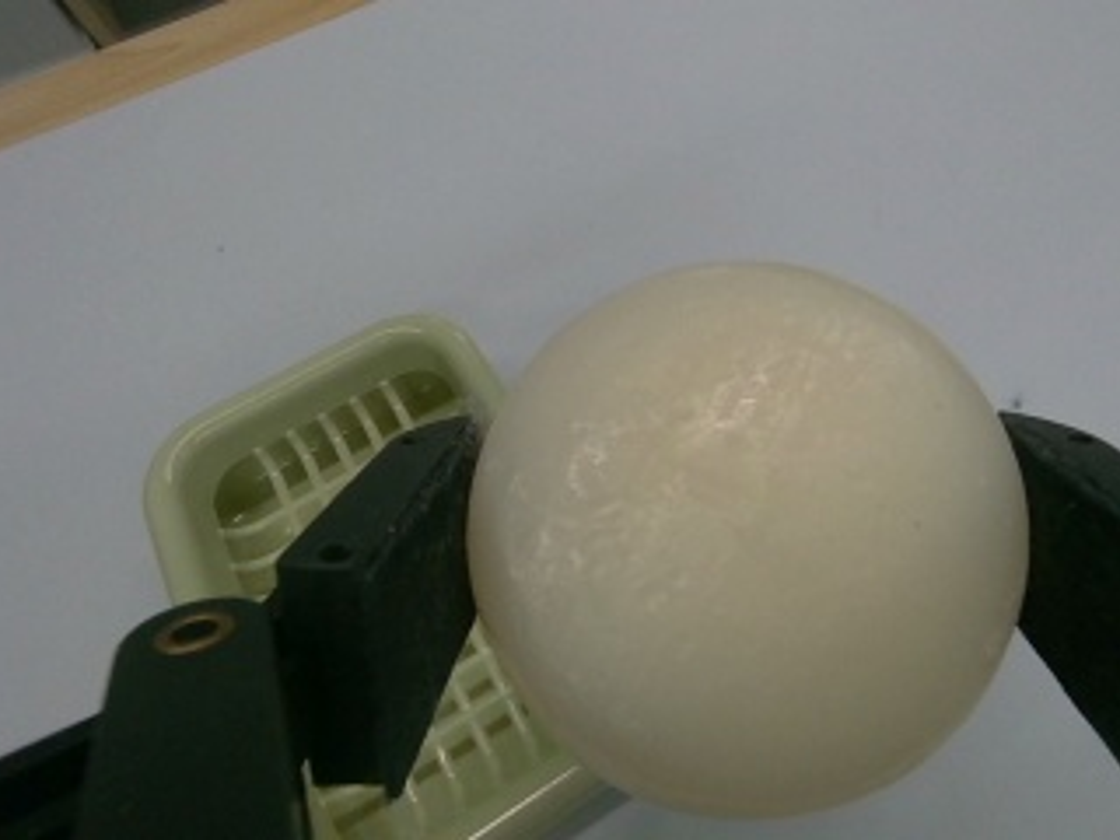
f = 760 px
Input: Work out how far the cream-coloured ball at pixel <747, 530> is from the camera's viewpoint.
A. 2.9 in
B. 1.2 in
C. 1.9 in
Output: A
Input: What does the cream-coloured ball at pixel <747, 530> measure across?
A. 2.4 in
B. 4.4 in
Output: A
